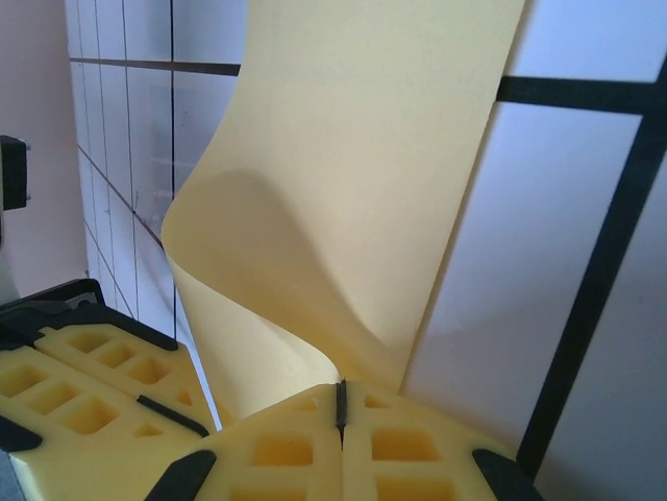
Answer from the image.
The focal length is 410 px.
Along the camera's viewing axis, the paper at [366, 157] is 9.5 cm out.
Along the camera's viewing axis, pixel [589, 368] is 6.1 cm out.
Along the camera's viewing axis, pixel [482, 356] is 7.6 cm out.
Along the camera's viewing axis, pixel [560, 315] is 6.4 cm out.
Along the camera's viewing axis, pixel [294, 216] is 11.6 cm out.
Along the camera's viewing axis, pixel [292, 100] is 11.6 cm out.
